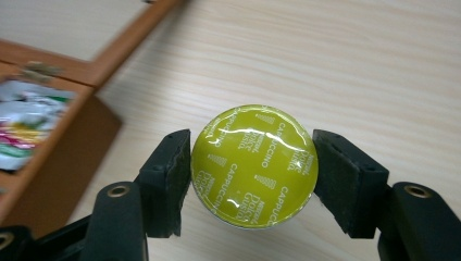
<question>which way does the brass hinge move in the image to get to the yellow-green lid, up or down?
1) up
2) down</question>
<answer>2</answer>
<question>Suppose the yellow-green lid doesn't move. Would the brass hinge have to travel farther from the camera or closer to the camera to reach it?
1) farther
2) closer</question>
<answer>2</answer>
<question>left or right: which way does the yellow-green lid go to reach the brass hinge?
1) right
2) left</question>
<answer>2</answer>
<question>With the gripper camera view in mind, would the yellow-green lid be wider than 90 millimeters?
1) Yes
2) No</question>
<answer>2</answer>
